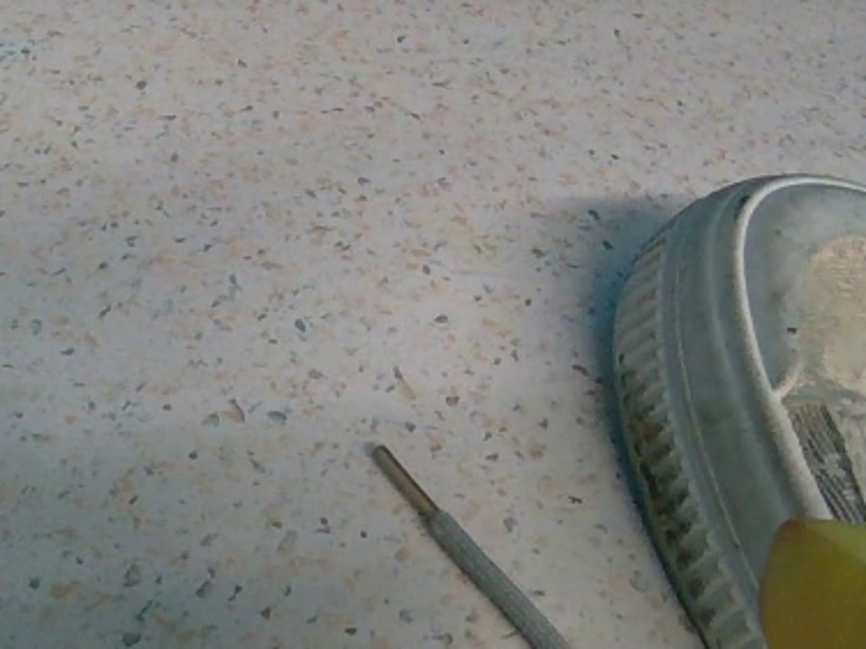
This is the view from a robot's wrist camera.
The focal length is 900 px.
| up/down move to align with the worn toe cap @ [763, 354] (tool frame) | 26 mm down |
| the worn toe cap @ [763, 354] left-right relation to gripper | right |
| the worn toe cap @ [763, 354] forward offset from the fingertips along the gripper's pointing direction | 78 mm |
